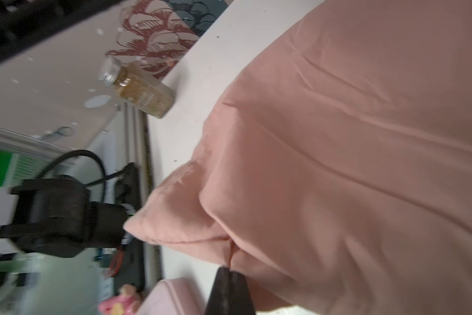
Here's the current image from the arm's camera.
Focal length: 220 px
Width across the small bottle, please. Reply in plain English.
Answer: The small bottle is roughly 5.7 cm across.
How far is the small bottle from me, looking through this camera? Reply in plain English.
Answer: In camera coordinates, the small bottle has a depth of 36.1 cm.
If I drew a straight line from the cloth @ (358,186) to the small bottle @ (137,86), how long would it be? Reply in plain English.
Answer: The vector from the cloth @ (358,186) to the small bottle @ (137,86) has a length of 33.9 cm.
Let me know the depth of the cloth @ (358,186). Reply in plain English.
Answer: The depth of the cloth @ (358,186) is 15.7 cm.
